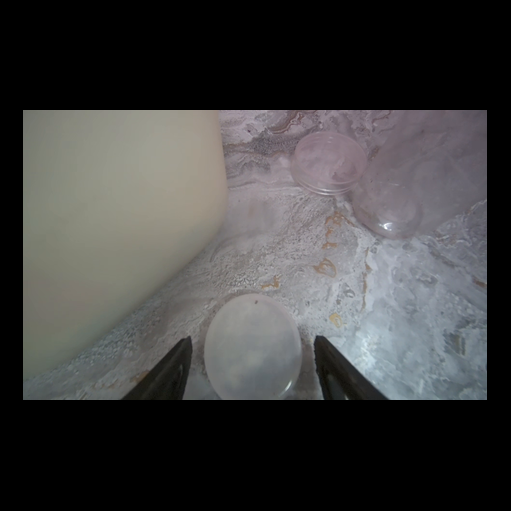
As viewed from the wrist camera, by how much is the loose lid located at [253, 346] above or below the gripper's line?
Down: 0.7 cm

